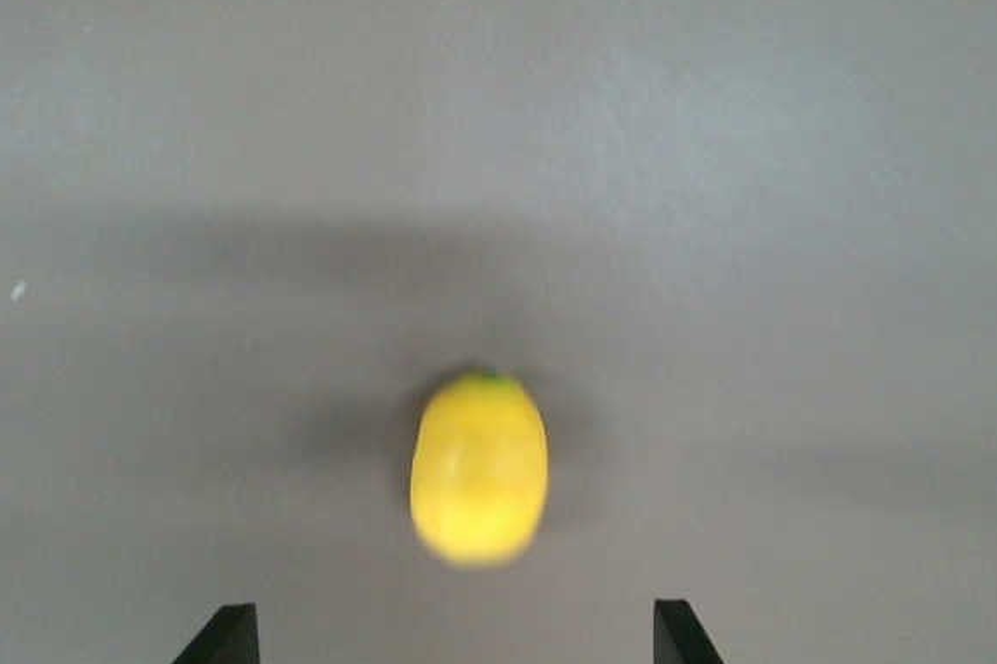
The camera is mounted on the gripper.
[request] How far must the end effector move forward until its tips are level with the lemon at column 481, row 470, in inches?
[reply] About 4.5 in.
